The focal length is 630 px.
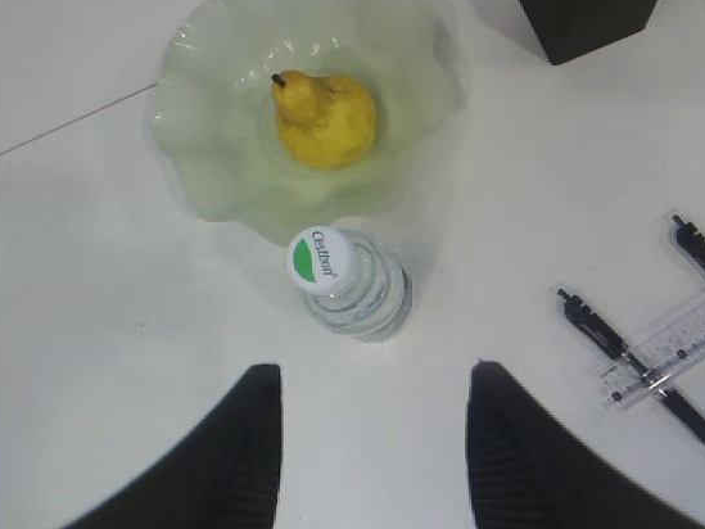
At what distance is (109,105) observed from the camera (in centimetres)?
53.7

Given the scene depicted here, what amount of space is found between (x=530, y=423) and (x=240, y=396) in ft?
0.149

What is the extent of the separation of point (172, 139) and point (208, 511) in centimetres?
42.4

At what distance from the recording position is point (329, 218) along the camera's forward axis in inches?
18.16

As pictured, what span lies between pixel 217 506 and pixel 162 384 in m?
0.426

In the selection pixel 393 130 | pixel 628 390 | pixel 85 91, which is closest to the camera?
pixel 628 390

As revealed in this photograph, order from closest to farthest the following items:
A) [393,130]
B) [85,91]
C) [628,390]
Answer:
[628,390] → [393,130] → [85,91]

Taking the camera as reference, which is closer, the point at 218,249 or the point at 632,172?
the point at 632,172

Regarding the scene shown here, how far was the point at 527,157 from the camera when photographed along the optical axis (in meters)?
0.459

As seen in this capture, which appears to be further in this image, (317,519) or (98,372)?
(98,372)

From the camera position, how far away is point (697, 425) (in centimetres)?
39.8

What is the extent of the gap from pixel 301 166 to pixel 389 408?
0.193 metres

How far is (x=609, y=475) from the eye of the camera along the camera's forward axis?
0.082 m

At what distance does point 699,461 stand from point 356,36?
378 mm

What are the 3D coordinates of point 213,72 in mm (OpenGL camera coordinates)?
(-108, 149, -489)

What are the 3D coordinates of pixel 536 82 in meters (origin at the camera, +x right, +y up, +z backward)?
(0.138, 0.136, -0.469)

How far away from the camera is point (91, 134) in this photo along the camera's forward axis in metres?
0.532

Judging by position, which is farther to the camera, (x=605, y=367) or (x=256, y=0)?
(x=256, y=0)

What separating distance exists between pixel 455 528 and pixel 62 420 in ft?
0.979

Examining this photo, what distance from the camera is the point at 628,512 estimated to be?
0.239ft

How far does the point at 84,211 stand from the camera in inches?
20.44

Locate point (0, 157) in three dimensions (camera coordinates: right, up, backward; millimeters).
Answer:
(-300, 92, -544)

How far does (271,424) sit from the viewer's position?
0.108 meters
